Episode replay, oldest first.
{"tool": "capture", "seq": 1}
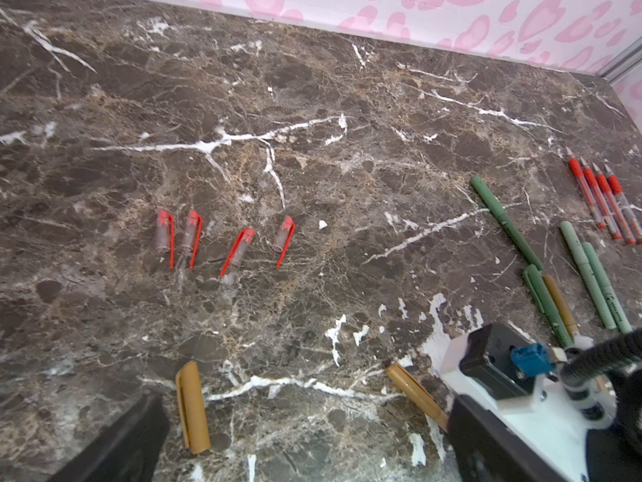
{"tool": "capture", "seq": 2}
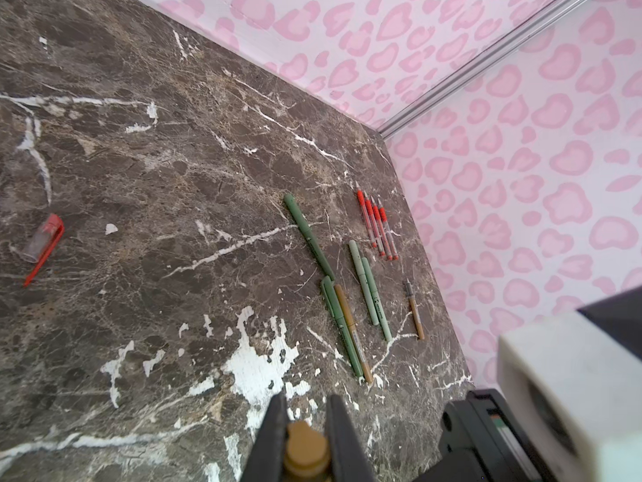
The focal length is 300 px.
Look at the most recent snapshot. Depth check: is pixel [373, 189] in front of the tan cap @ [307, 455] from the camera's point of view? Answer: no
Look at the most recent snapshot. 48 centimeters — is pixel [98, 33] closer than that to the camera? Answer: yes
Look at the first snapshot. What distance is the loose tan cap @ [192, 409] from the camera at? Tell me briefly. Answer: 21.4 centimeters from the camera.
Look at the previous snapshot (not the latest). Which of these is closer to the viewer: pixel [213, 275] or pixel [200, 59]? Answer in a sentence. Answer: Pixel [213, 275] is closer.
